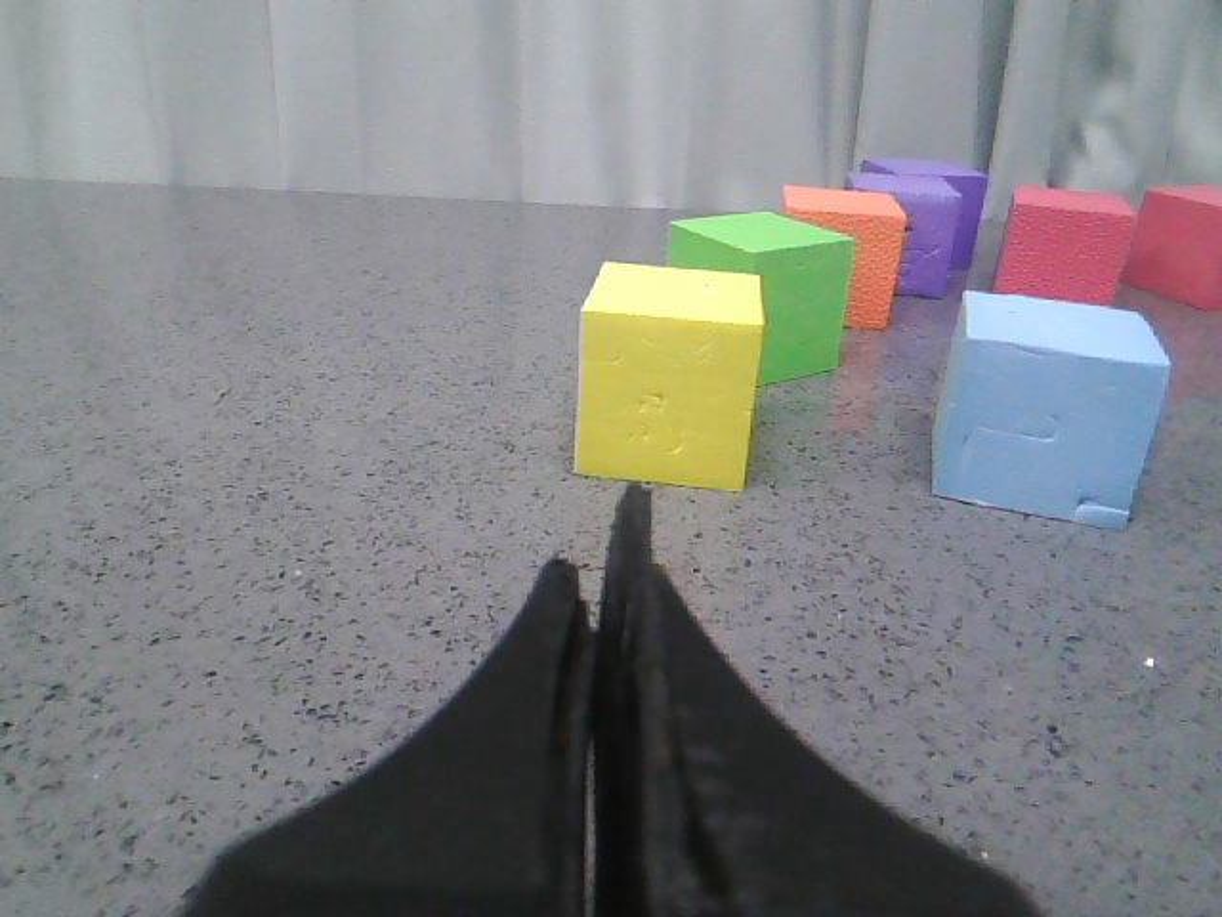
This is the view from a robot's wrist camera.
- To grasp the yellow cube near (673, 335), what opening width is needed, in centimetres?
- Approximately 5.9 centimetres.
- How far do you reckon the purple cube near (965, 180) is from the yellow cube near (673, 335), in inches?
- Approximately 14.5 inches.
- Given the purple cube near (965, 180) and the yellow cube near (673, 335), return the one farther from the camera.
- The purple cube.
